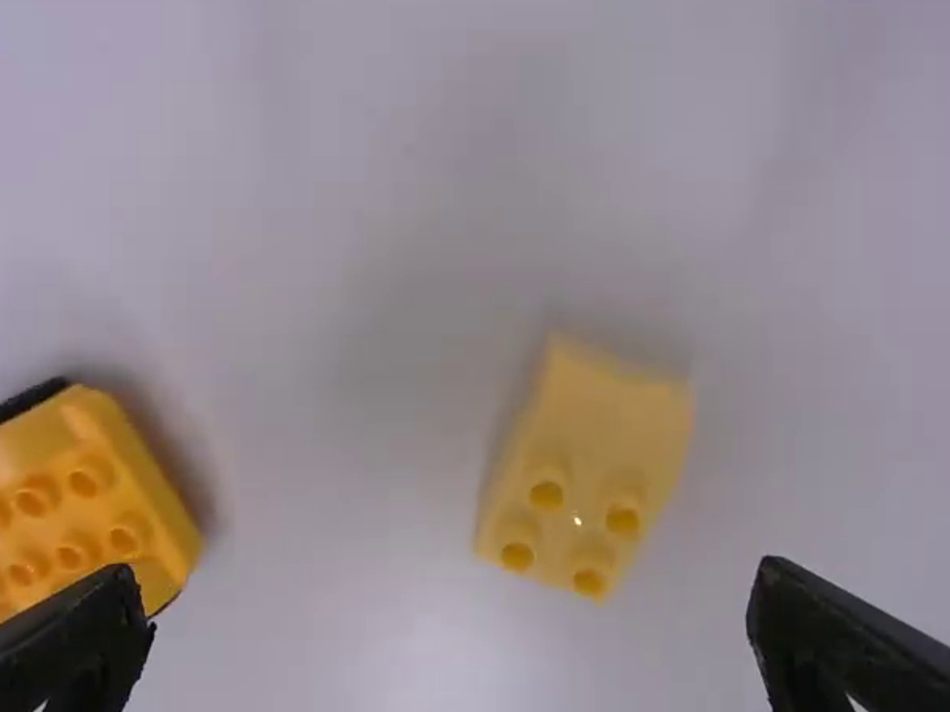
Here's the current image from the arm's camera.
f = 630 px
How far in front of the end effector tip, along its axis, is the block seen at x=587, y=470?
approx. 35 millimeters
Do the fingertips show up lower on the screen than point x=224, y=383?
yes
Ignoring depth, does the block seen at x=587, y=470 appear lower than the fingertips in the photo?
no
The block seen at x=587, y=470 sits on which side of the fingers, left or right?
right
